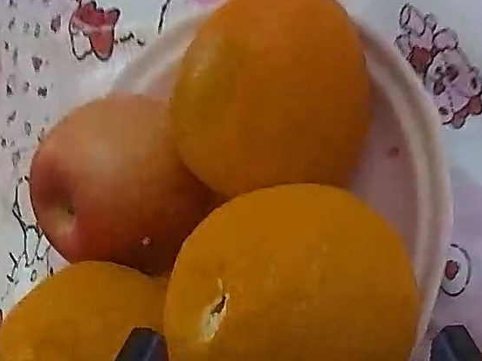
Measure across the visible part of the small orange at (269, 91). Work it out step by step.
Real span: about 7.0 cm
Opposite edges: (171, 100), (369, 82)
Apparent span = sqrt((369 - 171)^2 + (100 - 82)^2) = 199 px
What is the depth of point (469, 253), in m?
0.186
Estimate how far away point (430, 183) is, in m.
0.179
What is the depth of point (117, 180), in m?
0.193
